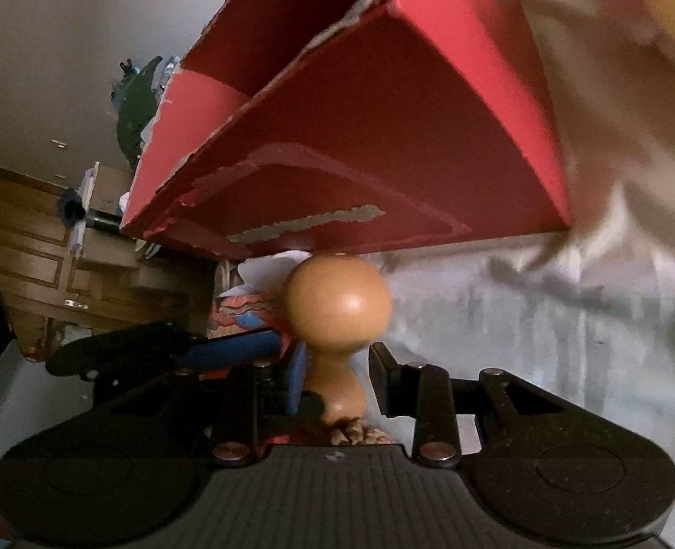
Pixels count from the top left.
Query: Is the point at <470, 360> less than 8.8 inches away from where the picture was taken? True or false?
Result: True.
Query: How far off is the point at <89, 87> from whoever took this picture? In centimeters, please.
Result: I'd estimate 86.5 centimeters.
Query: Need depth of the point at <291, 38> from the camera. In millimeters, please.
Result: 258 millimeters, roughly.
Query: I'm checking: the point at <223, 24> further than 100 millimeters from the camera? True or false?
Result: True.
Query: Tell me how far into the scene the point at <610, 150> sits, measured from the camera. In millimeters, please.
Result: 118 millimeters or so.
